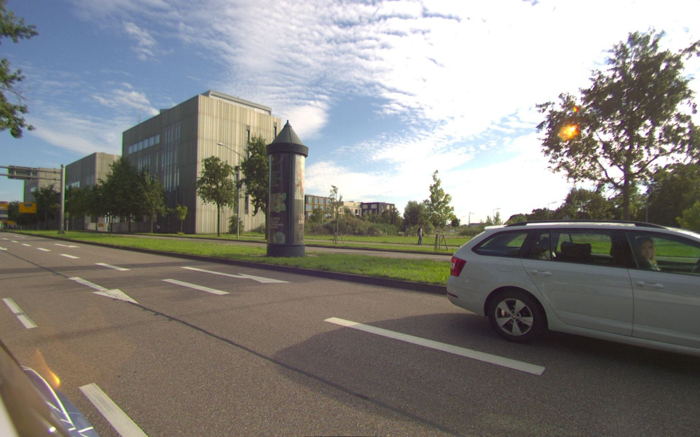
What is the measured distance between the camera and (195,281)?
9.34 m

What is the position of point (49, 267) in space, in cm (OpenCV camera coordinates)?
(-1017, 169, 1252)

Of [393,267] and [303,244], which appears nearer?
[393,267]

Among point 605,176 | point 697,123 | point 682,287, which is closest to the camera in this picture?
point 682,287

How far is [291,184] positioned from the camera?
14.1m

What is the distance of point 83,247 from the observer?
75.2ft

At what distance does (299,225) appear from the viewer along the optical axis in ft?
47.0

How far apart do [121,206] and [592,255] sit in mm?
70129

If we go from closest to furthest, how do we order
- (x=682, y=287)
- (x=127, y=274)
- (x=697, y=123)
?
1. (x=682, y=287)
2. (x=127, y=274)
3. (x=697, y=123)

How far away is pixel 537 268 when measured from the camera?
4277mm

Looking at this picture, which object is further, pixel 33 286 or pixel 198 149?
pixel 198 149

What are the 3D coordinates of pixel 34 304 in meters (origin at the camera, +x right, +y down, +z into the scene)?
(-5.74, 1.56, 6.73)

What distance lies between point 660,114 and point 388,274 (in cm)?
1656

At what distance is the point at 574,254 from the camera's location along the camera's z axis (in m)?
4.59

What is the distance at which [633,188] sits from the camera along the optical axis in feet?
63.8

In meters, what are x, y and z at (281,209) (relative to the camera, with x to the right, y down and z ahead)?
(-2.44, -0.29, 14.02)

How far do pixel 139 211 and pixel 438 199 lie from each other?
54.5m

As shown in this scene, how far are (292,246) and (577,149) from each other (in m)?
16.2

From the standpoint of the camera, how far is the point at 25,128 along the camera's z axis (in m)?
14.1

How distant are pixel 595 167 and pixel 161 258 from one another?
2329 centimetres

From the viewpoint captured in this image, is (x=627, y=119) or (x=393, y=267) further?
(x=627, y=119)

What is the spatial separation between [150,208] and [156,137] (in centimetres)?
2570

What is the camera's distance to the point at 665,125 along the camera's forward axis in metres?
16.9
